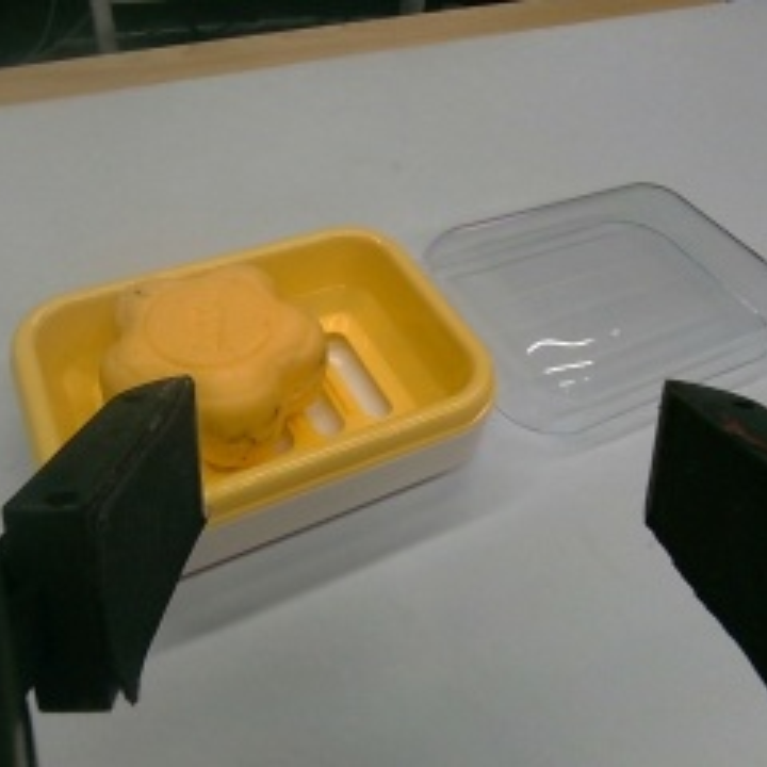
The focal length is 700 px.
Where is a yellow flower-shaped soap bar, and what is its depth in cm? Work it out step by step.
Location: (209, 327)
Endpoints: (126, 294), (299, 409)
Span in the image = √((299 - 126)² + (409 - 294)²) = 208 px
True span ≈ 6.1 cm
Distance = focal length · true span / span in the image = 700 · 6.1 / 208 = 20.5 cm
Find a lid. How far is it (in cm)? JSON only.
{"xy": [615, 295], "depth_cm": 28.8}
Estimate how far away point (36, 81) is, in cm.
40.0
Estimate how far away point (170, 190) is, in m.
0.314
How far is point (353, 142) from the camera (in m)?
0.353
